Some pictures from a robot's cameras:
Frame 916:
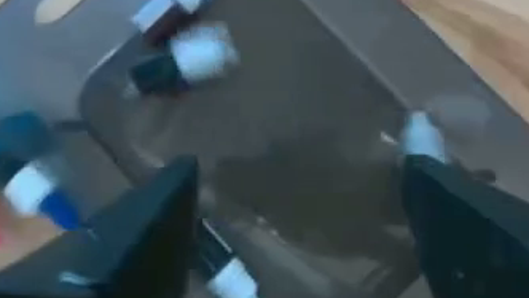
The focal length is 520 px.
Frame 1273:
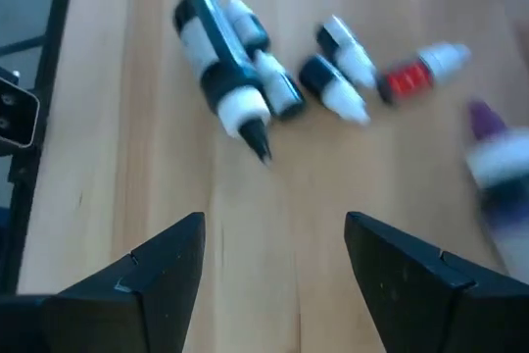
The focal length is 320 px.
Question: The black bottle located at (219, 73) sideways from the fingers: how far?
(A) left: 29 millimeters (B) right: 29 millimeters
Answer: A

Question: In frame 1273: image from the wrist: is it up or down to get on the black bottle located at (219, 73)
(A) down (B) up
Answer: B

